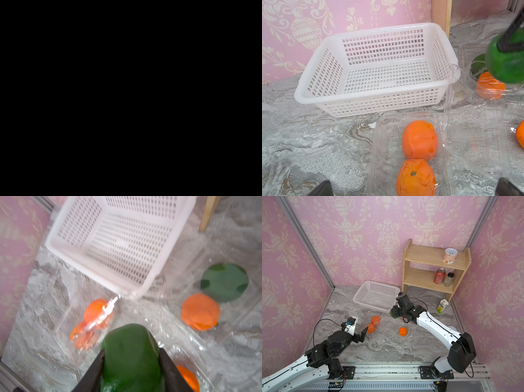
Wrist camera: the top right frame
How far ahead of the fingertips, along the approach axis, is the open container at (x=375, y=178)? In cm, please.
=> 15.7 cm
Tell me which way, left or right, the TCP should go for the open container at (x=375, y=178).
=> left
